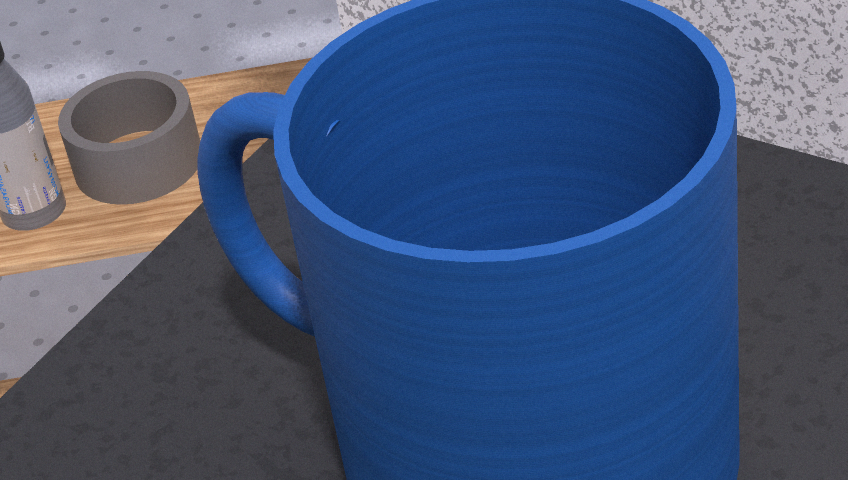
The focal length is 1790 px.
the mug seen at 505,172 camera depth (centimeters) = 40.7
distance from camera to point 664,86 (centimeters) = 37.1
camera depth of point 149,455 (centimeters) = 42.3
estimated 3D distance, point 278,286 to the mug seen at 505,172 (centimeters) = 5.9
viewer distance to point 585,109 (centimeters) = 39.1
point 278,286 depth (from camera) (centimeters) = 41.4
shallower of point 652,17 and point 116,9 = point 652,17
